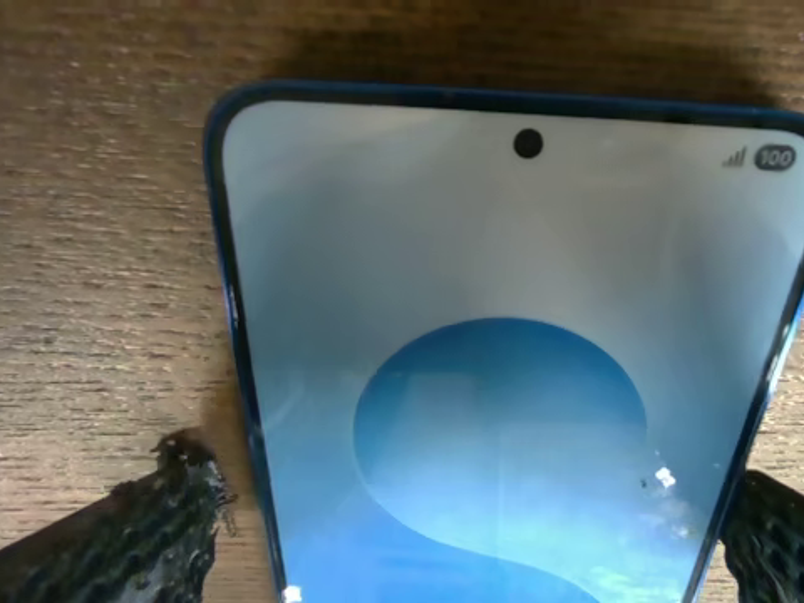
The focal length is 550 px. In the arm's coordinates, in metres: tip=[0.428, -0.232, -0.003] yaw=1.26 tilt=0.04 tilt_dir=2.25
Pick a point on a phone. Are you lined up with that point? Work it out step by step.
Phone: pixel (513, 287)
Where the gripper would land: (474, 494)
Offset right in the image ≈ 0.005 m
Offset up in the image ≈ 0.041 m
Image right, in the arm's axes = (cos(yaw), sin(yaw)) = (cos(1.26), sin(1.26)) = (0.306, 0.952)
Image up, in the arm's axes = (-sin(yaw), cos(yaw)) = (-0.952, 0.306)
Move = offset right × image right + offset up × image up = 0.005 × (0.306, 0.952) + 0.041 × (-0.952, 0.306) = (-0.038, 0.017) m
Goal = tip + move = (0.428, -0.232) + (-0.038, 0.017) = (0.390, -0.215) m
Distance to move = √((-0.038)² + 0.017²) = 0.042 m
Lined up (within 0.02 m)? 0.042 ≥ 0.02, so no
